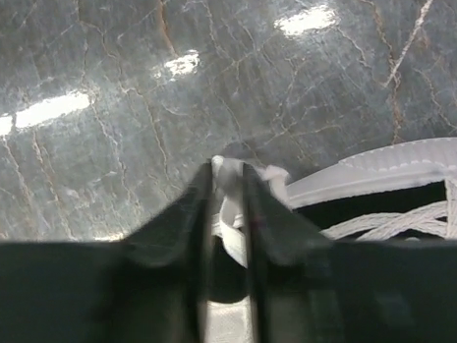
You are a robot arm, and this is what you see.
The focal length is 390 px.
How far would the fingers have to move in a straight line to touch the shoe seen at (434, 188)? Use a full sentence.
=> From the end effector fingertips to the shoe seen at (434, 188) it is 0.082 m.
